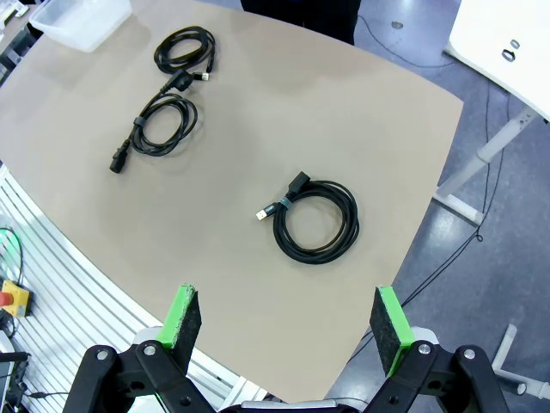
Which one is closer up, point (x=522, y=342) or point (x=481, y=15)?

Point (x=481, y=15)

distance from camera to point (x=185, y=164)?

About 50.0 centimetres

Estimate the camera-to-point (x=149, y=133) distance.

About 52.5 centimetres

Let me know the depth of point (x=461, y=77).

About 151.5 centimetres

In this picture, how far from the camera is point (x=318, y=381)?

About 39.4 centimetres

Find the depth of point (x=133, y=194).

About 49.6 centimetres

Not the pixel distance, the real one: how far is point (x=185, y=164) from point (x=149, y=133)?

About 10.7 centimetres

